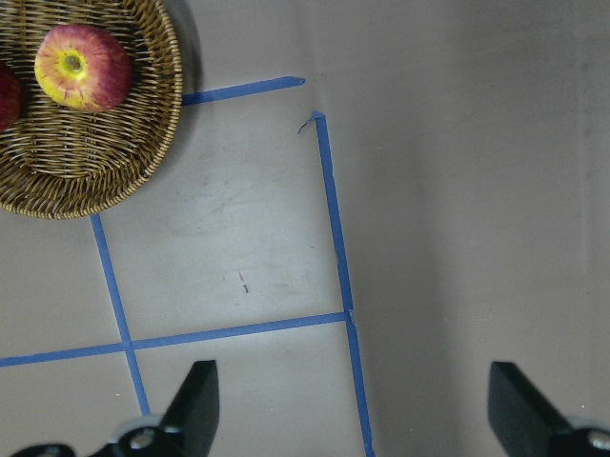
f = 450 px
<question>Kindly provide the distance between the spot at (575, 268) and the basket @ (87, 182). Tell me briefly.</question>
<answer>Just about 476 millimetres.</answer>
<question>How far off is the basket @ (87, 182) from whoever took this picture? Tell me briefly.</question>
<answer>Around 416 millimetres.</answer>
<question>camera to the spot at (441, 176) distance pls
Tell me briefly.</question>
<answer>It's roughly 419 millimetres from the lens.</answer>
